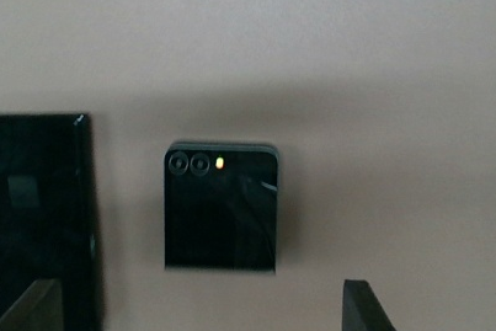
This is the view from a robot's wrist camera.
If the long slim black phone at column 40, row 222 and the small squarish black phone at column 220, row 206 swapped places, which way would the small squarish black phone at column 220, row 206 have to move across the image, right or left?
left
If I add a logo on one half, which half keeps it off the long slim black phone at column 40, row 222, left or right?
right
